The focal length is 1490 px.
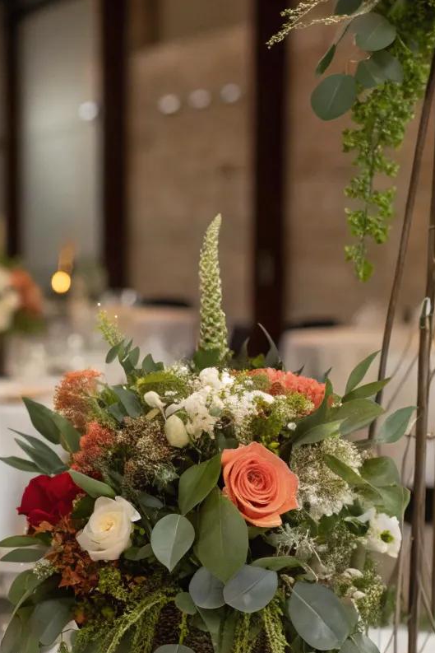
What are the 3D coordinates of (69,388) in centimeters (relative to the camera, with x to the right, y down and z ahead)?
(-14, 6, 139)

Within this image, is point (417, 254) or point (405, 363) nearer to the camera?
point (405, 363)

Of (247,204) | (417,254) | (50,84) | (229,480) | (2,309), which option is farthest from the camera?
(50,84)

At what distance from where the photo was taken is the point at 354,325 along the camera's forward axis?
30.1 feet

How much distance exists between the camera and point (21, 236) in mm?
19573

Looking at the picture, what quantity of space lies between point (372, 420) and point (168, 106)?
13.4 m

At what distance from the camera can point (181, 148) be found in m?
14.3

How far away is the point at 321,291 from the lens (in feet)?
39.6

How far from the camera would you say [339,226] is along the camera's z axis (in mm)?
11567

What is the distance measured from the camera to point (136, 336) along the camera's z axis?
936 centimetres

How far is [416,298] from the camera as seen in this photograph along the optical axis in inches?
410

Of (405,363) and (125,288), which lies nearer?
(405,363)

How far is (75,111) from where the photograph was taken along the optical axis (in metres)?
17.4

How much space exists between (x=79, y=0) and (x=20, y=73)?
2390mm

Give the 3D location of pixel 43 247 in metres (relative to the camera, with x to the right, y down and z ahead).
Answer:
(-2.18, -0.99, 18.82)

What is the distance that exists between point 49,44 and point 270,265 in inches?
271

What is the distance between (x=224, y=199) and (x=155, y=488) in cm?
1227

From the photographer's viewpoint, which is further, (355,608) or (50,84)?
(50,84)

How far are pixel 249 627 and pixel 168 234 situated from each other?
13.5 meters

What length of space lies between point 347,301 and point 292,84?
6.66 ft

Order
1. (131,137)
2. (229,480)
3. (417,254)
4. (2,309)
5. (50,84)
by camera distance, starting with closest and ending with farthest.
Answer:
(229,480), (2,309), (417,254), (131,137), (50,84)

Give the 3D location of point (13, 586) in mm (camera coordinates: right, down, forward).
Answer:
(-182, 232, 1333)

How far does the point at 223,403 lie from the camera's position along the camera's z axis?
4.25 feet
